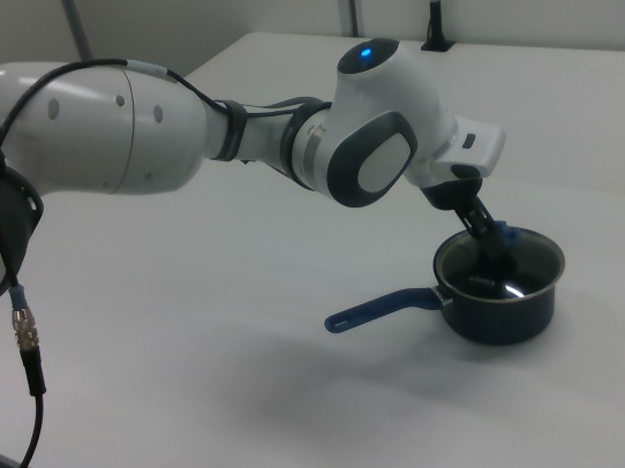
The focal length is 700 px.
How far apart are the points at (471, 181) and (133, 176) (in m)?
0.411
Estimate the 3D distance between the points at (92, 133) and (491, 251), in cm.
50.8
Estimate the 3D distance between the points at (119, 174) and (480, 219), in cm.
44.6
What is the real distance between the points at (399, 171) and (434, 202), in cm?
13.0
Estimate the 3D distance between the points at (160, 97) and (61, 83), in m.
0.079
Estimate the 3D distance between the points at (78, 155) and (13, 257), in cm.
9.5
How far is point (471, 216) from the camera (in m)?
0.855
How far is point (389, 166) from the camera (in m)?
0.730
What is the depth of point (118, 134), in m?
0.564
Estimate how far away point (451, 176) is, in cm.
79.6
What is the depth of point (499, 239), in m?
0.851
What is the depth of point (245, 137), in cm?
76.6
